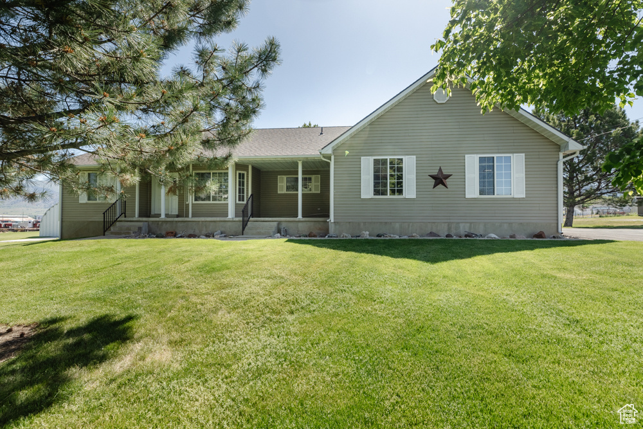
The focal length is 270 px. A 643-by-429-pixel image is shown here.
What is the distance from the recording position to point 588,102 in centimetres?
392

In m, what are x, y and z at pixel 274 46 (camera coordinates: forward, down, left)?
(4.68, -2.93, 0.82)

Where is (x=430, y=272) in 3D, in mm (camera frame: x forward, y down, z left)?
(4938, 1064, -2003)

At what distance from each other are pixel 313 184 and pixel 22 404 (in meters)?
12.5

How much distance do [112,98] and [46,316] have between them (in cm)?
303

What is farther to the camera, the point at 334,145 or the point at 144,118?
the point at 334,145

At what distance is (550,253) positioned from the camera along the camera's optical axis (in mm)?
6375

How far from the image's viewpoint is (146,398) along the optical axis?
2164mm

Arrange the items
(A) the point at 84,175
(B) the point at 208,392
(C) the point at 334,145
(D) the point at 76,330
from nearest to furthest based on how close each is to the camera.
(B) the point at 208,392 → (D) the point at 76,330 → (A) the point at 84,175 → (C) the point at 334,145

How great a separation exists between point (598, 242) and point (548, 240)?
51.2 inches

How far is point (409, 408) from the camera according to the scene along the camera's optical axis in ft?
6.46

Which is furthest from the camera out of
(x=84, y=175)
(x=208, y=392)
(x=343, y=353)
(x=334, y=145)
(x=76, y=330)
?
(x=334, y=145)

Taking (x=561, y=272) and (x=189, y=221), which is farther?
(x=189, y=221)

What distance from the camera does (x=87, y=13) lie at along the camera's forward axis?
9.27 feet

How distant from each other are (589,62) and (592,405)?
13.8ft

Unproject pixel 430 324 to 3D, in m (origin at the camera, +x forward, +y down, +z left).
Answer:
(3.11, 1.27, -1.26)

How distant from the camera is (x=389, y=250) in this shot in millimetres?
6785

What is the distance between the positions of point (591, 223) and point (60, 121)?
33.7 meters

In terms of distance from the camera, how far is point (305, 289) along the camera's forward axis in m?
4.23

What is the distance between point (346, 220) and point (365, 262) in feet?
15.6

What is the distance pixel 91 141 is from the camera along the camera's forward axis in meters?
2.71

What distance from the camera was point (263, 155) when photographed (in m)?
11.7
